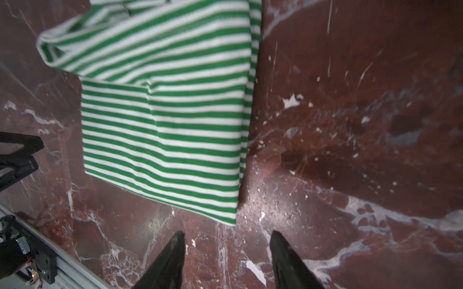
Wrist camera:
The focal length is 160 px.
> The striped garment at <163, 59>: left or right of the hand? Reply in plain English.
That's left.
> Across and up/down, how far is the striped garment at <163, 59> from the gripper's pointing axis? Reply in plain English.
You'd move 5.2 centimetres to the left and 8.6 centimetres up.
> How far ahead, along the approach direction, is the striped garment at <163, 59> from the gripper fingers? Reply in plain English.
Approx. 9.6 centimetres.
